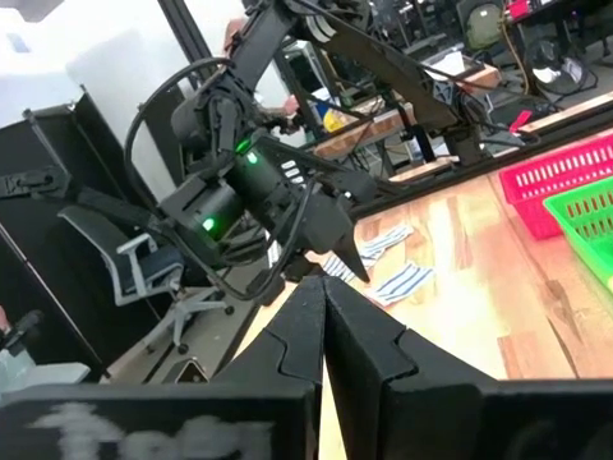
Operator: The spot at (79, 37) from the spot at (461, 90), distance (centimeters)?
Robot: The distance is about 367.1 cm.
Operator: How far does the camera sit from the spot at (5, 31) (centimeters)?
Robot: It's about 323.8 cm away.
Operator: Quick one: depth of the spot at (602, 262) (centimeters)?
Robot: Approximately 32.0 cm.
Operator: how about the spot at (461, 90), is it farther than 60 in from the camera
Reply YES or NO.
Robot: NO
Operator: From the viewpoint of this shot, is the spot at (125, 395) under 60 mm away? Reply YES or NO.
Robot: YES
